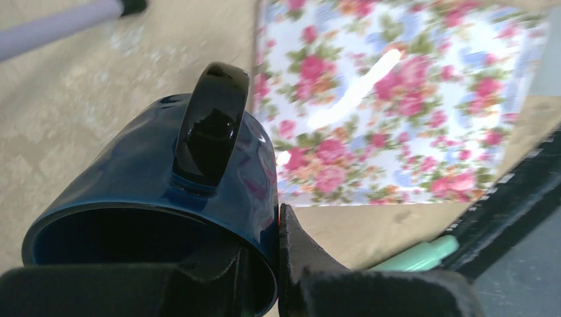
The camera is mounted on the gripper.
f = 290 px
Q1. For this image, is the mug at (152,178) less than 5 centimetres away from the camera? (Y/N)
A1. N

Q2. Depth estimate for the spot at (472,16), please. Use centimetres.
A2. 27.9 centimetres

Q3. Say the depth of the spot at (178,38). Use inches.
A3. 9.5 inches

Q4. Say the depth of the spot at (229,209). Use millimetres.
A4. 96 millimetres

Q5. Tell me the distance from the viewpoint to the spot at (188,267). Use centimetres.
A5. 6.8 centimetres

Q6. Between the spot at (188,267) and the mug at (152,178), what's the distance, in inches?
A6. 1.4 inches

